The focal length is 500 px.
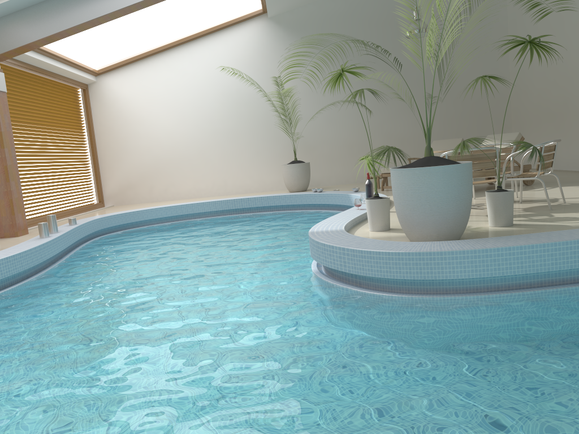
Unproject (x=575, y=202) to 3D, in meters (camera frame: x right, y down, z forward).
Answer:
(3.27, -0.17, 5.74)

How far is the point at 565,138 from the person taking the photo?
393 inches

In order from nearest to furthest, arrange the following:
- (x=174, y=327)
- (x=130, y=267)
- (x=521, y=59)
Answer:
(x=174, y=327) → (x=130, y=267) → (x=521, y=59)

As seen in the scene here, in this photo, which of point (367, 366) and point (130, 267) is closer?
point (367, 366)

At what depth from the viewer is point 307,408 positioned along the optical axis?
2.17 meters

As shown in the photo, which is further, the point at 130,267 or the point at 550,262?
the point at 130,267

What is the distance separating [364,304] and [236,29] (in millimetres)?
10092

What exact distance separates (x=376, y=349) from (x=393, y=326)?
359 mm

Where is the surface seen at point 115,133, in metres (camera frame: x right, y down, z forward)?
(-4.29, -2.05, 12.33)

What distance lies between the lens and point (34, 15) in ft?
23.7

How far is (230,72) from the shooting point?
11.6 meters

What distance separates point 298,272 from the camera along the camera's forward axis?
4.69m

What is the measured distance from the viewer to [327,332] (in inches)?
120

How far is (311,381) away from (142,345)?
1254mm

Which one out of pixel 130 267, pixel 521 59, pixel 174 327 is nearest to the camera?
pixel 174 327

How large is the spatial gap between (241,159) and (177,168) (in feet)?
5.22

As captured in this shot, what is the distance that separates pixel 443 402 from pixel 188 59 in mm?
11436

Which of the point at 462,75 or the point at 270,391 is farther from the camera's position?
the point at 462,75

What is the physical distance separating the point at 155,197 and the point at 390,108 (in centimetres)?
623

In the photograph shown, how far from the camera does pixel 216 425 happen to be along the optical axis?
82.7 inches

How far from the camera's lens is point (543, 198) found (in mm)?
6299

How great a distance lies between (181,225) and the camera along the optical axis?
935 centimetres

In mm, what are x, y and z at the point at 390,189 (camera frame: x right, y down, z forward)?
(1969, -532, 9727)
